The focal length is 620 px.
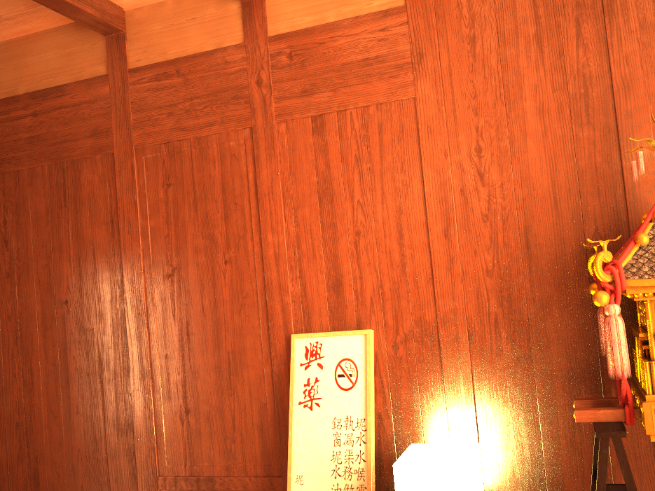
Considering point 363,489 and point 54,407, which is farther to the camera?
point 54,407

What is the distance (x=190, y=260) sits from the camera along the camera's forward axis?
3.13 metres

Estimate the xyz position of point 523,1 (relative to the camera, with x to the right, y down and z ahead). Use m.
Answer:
(0.83, -1.03, 2.57)

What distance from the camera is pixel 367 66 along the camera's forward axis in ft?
9.21

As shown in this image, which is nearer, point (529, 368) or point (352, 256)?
point (529, 368)

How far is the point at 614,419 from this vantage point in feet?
6.63

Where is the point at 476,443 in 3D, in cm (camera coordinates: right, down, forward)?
(63, 83, 258)

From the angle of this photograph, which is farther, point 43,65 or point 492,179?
point 43,65

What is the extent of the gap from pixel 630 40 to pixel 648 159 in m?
0.48

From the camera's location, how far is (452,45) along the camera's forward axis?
8.77ft

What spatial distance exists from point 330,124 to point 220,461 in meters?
1.70

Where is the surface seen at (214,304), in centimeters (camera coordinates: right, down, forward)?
(-55, 29, 308)

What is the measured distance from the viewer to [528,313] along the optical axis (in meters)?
2.52

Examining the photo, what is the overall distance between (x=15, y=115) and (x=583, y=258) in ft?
10.1

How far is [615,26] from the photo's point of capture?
242 cm

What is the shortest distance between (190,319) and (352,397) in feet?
3.11

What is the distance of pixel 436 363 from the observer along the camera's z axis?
2.66 m

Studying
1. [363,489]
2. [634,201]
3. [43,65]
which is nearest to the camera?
[634,201]

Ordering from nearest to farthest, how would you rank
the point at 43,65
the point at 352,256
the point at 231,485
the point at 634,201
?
the point at 634,201, the point at 352,256, the point at 231,485, the point at 43,65

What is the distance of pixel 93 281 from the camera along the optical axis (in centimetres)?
334

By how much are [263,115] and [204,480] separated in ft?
5.87

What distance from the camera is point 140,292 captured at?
3220 millimetres

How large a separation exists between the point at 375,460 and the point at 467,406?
19.4 inches
